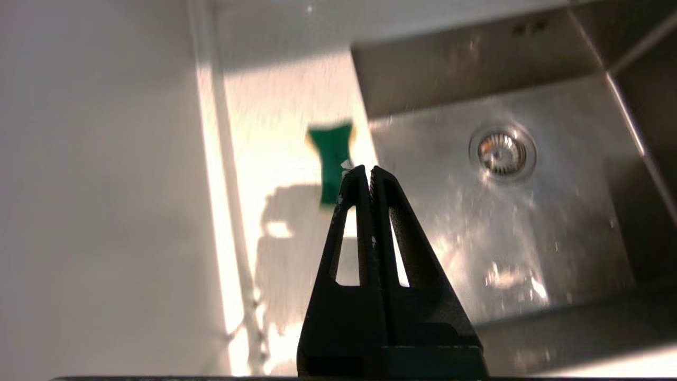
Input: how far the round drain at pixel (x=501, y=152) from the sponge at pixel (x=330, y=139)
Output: 37.6 cm
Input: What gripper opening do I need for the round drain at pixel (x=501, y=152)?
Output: 11.6 cm
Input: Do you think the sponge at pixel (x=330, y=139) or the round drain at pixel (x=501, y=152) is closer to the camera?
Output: the sponge
